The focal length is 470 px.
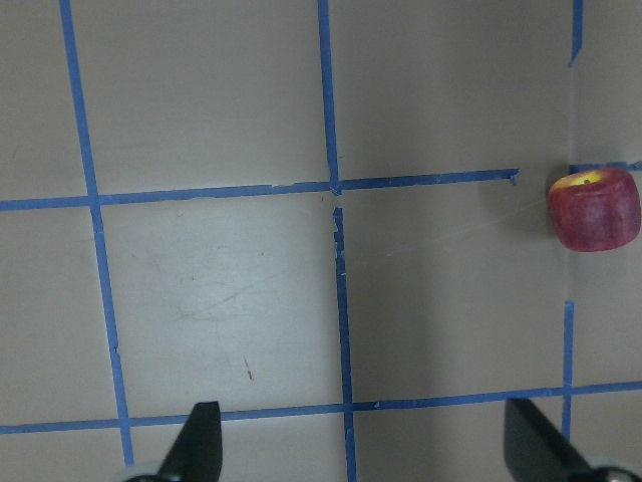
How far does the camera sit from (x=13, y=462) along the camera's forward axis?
50.4 cm

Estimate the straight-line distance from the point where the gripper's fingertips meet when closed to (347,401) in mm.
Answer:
362

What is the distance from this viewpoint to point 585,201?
41.5cm

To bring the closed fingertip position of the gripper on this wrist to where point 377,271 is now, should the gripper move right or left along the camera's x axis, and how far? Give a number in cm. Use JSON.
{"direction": "right", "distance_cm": 4.3}

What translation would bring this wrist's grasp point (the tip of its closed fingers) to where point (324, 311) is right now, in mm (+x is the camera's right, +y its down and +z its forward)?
(-12, 15, 326)

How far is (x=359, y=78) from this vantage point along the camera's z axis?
45.0cm

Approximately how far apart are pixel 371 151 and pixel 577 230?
0.205 m

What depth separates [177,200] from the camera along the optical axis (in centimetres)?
46.4

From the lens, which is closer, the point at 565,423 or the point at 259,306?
the point at 259,306

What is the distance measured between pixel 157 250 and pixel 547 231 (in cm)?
39.9

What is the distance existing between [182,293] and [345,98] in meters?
0.256

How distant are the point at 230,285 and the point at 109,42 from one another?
10.20 inches

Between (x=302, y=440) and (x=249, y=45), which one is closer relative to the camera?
(x=249, y=45)

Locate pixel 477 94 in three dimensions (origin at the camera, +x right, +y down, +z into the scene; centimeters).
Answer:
(15.1, -14.5, 45.6)

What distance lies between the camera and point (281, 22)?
1.442ft

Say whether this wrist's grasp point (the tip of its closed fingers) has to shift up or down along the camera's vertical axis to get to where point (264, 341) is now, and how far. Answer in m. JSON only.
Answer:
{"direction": "down", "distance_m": 0.047}

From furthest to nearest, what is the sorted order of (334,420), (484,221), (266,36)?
(334,420) → (484,221) → (266,36)

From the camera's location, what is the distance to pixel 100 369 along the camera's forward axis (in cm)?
49.0

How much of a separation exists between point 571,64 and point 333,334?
35.8 cm

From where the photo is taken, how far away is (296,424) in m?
0.506

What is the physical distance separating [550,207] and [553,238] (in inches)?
1.75

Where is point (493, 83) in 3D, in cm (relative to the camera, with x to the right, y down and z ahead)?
(16.5, -15.5, 45.4)

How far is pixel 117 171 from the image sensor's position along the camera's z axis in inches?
18.02

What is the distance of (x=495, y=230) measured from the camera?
1.568 feet

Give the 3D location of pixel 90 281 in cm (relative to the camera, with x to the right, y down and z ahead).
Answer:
(-23.8, 4.0, 47.5)

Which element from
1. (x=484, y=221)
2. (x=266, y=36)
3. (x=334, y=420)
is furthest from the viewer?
(x=334, y=420)

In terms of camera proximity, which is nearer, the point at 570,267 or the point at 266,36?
the point at 266,36
